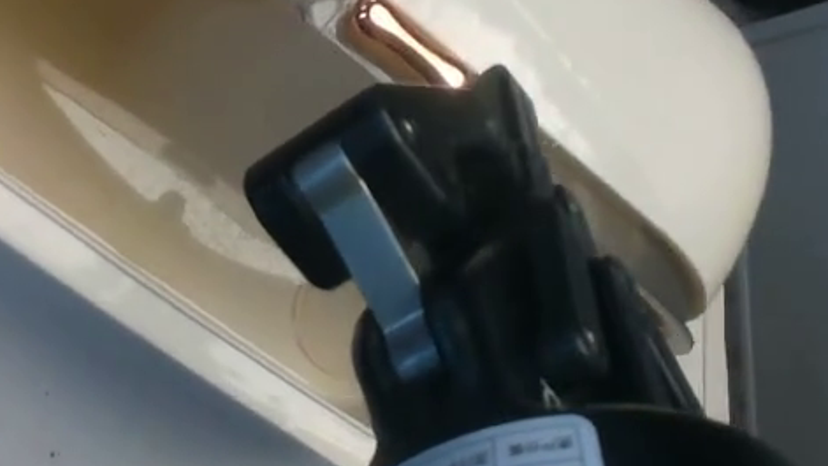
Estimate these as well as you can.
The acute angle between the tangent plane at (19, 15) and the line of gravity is 90 deg.
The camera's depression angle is 70 deg.
